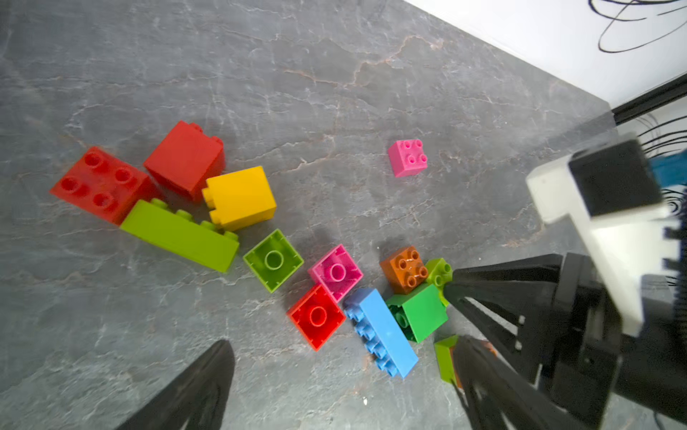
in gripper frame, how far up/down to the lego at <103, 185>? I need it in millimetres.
Shift 40 millimetres up.

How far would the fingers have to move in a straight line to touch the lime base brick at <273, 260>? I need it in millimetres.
100 millimetres in a straight line.

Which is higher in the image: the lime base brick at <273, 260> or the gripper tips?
In the image, the lime base brick at <273, 260> appears higher than the gripper tips.

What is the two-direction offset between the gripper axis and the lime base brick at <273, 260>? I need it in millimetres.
Shift 51 millimetres left and 20 millimetres down.

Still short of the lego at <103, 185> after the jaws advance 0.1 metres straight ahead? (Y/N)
N.

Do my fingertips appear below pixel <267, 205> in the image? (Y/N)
Y.

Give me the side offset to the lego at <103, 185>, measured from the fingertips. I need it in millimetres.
From here, 136 millimetres left.

